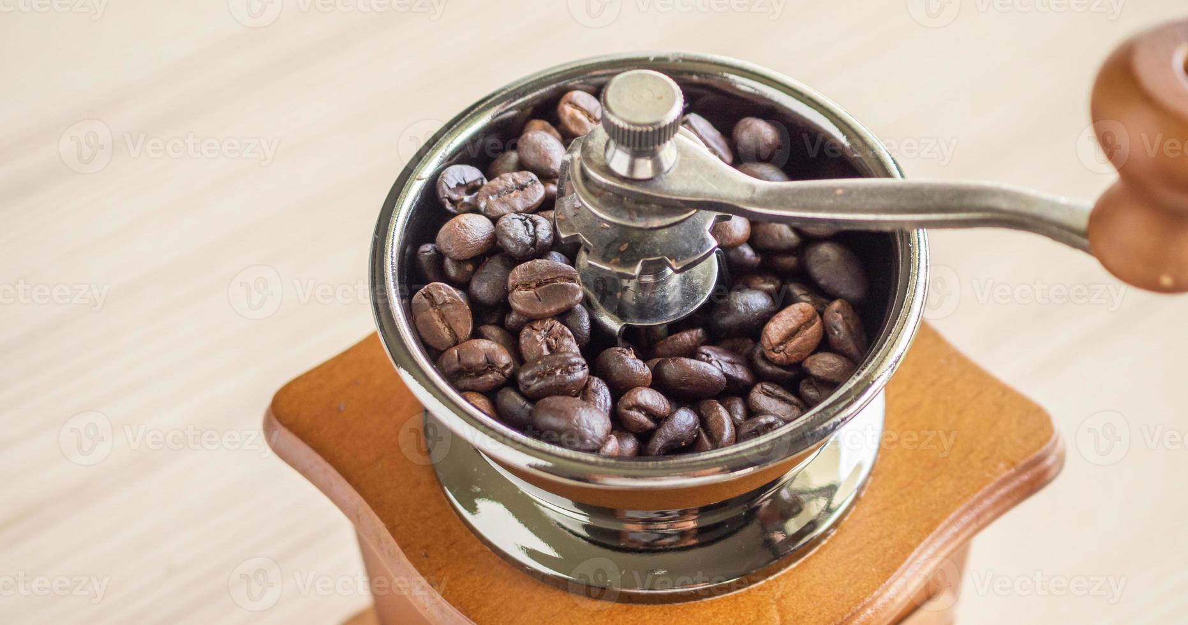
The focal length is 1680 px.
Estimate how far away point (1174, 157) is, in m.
0.191
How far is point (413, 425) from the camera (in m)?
0.290
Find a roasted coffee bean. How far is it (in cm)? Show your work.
Position in the image: (570, 423)
Edge pixels: (533, 412), (610, 435)
Size in pixels = √((610 − 533)² + (435 − 412)²) = 80 px
Real size ≈ 1.1 cm
Depth = focal length × real size ÷ size in pixels = 1680 × 1.1 ÷ 80 = 23.1 cm
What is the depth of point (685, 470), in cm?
22.7
